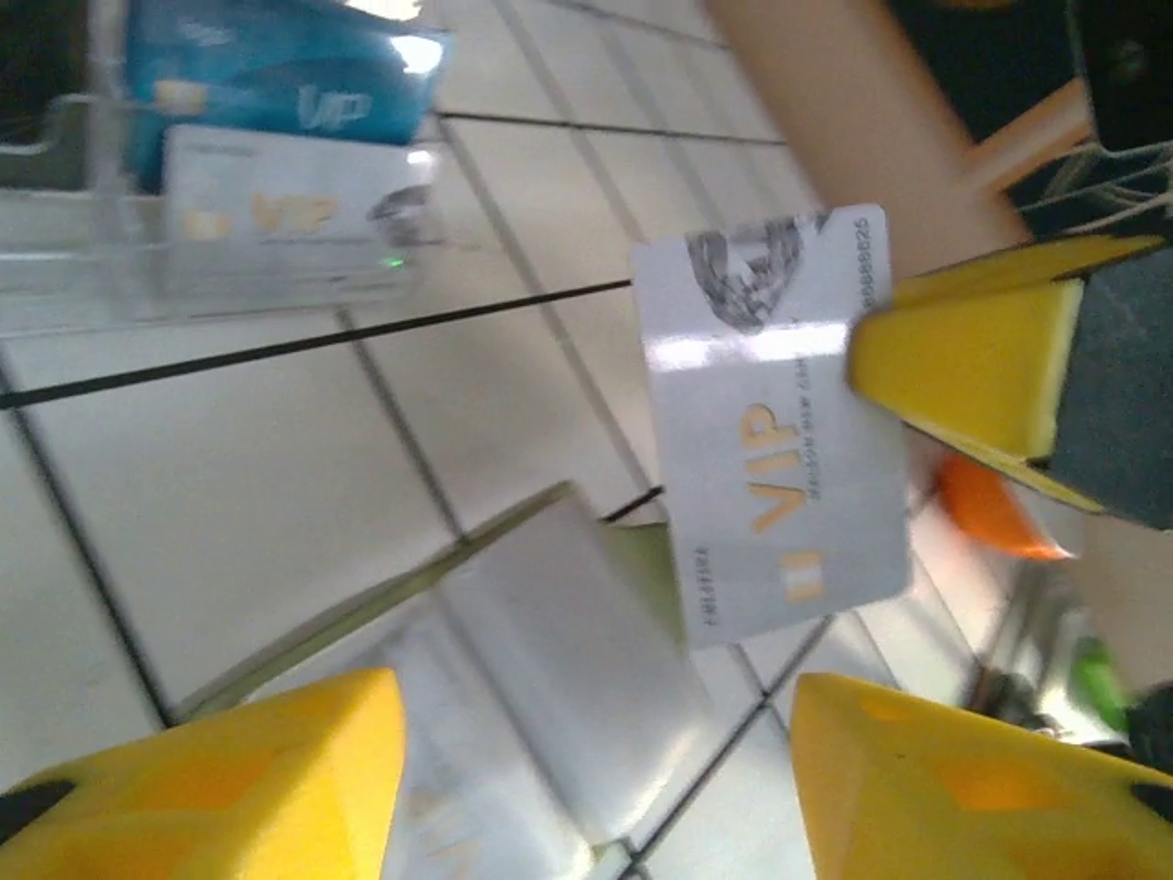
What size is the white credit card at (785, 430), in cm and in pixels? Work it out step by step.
True size ≈ 8.5 cm
Endpoints: (756, 224), (813, 616)
Apparent size = sqrt((813 - 756)^2 + (616 - 224)^2) = 396 px
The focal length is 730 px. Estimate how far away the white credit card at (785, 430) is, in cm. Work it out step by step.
Distance from the camera = focal length * true size / apparent size = 730 * 8.5 / 396 = 15.7 cm
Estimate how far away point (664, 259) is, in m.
0.14
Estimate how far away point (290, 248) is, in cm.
22.8
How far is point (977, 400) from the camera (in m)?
0.14
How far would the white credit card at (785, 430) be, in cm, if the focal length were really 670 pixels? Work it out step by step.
Distance from the camera = focal length * true size / apparent size = 670 * 8.5 / 396 = 14.4 cm
